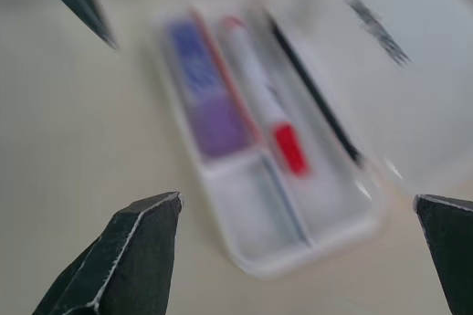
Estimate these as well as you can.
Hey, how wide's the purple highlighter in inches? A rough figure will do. 1
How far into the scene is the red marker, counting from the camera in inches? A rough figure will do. 8
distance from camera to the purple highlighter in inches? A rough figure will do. 8
